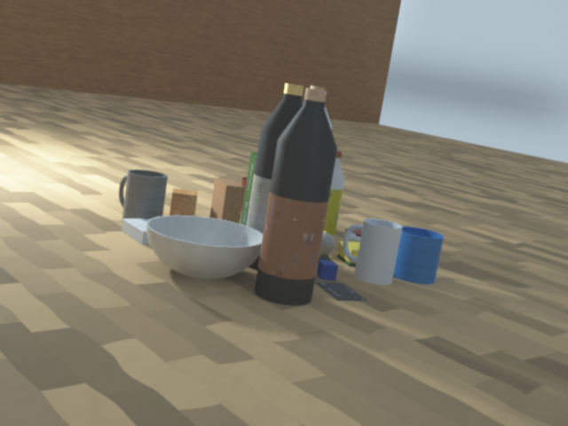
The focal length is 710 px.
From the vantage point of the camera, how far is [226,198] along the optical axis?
1424 millimetres

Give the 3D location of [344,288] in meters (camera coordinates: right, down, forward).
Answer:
(0.099, 0.124, 1.153)

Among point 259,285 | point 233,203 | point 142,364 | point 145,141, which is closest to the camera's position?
point 142,364

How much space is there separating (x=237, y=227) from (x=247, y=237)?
0.091 ft

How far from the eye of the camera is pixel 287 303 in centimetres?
102.7

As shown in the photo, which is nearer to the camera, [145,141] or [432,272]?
[432,272]

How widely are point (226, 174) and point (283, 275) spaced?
1.188 meters

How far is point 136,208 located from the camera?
4.340 ft

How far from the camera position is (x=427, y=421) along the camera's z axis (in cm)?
73.0

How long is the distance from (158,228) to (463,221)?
3.652 feet

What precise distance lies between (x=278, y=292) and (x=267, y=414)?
13.51 inches

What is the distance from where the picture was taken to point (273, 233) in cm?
101.8

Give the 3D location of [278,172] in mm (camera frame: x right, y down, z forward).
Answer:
(-8, -58, 1009)

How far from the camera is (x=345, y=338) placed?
930 mm

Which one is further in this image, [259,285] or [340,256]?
[340,256]

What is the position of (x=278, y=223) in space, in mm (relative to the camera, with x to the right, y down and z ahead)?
(-8, 15, 1011)

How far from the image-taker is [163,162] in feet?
7.235

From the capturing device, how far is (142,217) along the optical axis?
1326 millimetres

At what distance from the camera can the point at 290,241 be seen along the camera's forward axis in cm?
100.9

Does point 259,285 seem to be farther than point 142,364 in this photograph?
Yes

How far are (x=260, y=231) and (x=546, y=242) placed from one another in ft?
3.341

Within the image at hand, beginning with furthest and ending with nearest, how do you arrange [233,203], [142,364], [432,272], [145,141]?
[145,141] → [233,203] → [432,272] → [142,364]
